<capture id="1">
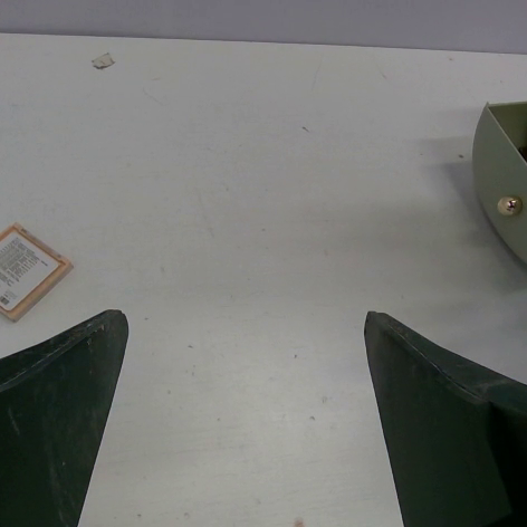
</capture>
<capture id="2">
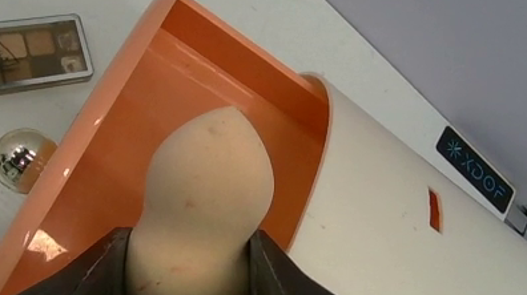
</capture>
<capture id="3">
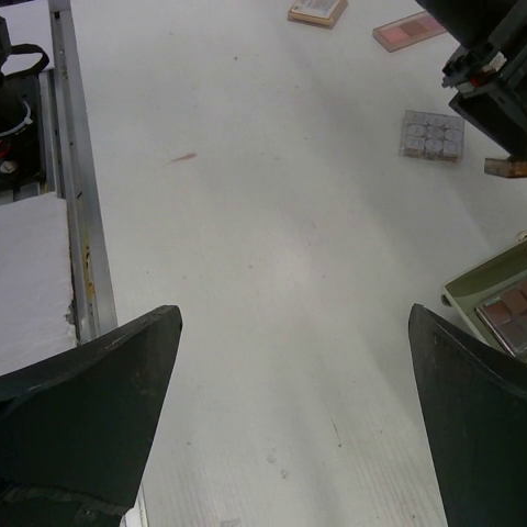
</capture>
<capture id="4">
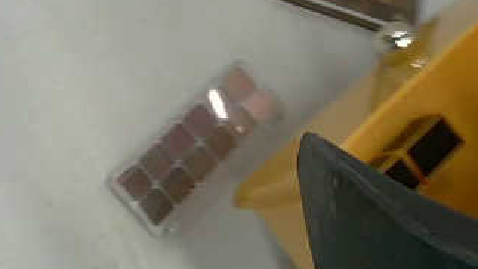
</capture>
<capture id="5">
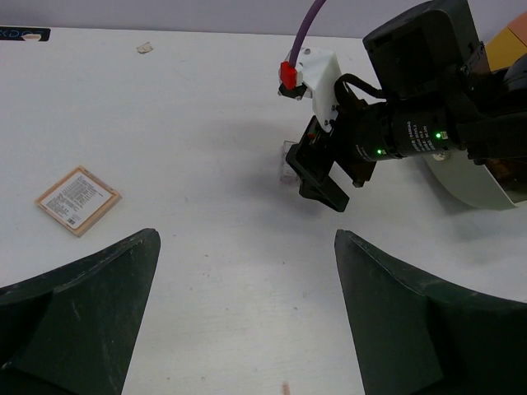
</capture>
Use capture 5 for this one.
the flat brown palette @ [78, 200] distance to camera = 39.0 cm
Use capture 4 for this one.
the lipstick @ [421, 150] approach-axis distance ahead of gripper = 8.4 cm
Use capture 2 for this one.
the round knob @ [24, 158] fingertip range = 6.8 cm
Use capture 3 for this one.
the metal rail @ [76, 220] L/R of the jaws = left
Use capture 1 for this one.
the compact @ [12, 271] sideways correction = left by 21.3 cm
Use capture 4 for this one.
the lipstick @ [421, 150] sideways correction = right by 14.3 cm
